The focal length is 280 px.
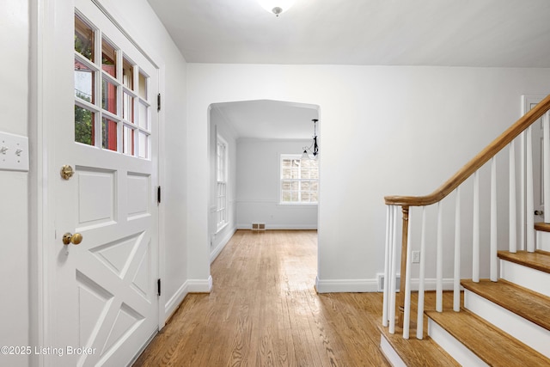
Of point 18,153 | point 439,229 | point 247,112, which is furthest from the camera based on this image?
point 247,112

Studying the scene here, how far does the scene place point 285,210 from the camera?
7594 mm

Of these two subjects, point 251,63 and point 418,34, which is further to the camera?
point 251,63

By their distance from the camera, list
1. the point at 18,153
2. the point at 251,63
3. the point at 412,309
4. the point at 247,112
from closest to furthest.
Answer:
the point at 18,153, the point at 412,309, the point at 251,63, the point at 247,112

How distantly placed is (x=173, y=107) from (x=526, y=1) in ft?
9.35

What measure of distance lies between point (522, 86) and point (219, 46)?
3.28 m

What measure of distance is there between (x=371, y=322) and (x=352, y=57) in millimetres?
2513

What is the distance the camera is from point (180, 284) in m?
2.74

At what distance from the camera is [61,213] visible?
1.17 metres

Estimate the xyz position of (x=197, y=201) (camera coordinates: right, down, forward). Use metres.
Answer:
(-0.84, 0.19, 2.98)

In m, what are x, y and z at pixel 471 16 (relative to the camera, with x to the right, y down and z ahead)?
(1.52, -1.29, 2.15)

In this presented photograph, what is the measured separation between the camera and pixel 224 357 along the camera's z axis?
72.5 inches

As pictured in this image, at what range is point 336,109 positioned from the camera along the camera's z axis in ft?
9.91

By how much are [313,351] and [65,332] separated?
1.47 m

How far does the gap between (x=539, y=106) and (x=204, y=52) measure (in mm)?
2688

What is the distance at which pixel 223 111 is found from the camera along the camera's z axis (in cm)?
493

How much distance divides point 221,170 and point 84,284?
14.4 ft

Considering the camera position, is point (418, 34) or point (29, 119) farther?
point (418, 34)

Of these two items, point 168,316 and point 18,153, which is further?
point 168,316

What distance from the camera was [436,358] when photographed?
1.57m

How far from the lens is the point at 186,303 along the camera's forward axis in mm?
2689

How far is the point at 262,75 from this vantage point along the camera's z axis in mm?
2992

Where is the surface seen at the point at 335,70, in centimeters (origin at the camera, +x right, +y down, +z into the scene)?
(66, -122, 302)
